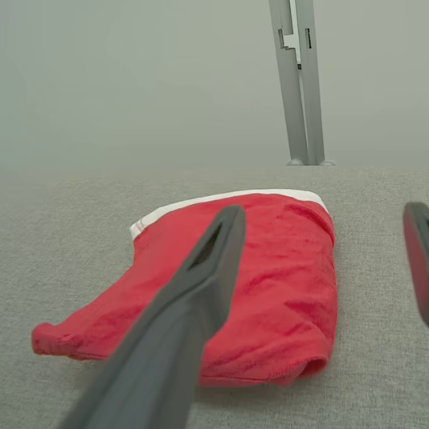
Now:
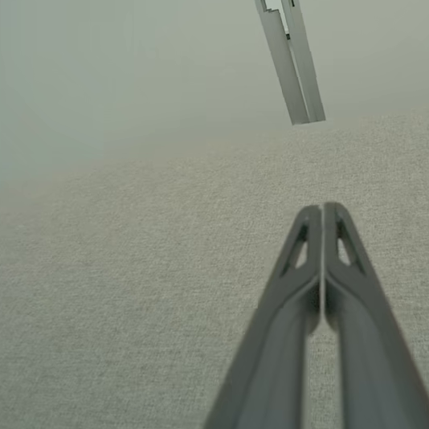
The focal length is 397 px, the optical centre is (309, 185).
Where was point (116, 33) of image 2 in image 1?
[131, 44]
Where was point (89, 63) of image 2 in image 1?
[99, 67]
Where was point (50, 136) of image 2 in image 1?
[45, 132]
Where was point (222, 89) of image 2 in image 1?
[227, 114]
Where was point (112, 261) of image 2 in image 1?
[92, 286]
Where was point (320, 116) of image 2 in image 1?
[319, 155]
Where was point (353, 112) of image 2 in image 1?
[352, 157]
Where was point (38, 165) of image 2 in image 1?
[27, 158]
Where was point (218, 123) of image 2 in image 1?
[216, 146]
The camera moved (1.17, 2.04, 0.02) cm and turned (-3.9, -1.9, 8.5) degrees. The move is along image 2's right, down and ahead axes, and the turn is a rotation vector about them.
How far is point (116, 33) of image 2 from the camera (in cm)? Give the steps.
In image 1: (131, 44)
Lens distortion: small
Corrected for the turn = (131, 44) rotated by (3.9, 1.9, -8.5) degrees = (121, 43)
Parallax in y = 43 - 33 = 10 px
Pixels from centre = 43 - 185 = -142 px
Depth = (focal length · move down - pixels from centre · move ahead) / parallax = (397 · 2.04 - (-142) · 0.02) / 10 = (809.88 - (-2.84)) / 10 = 812.72 / 10 = 81.3 cm
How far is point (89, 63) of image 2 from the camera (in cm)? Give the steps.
In image 1: (99, 67)
Lens distortion: small
Corrected for the turn = (99, 67) rotated by (3.9, 1.9, -8.5) degrees = (95, 71)
Parallax in y = 71 - 63 = 8 px, too small to triangulate
Depth ≈ 84.1 cm
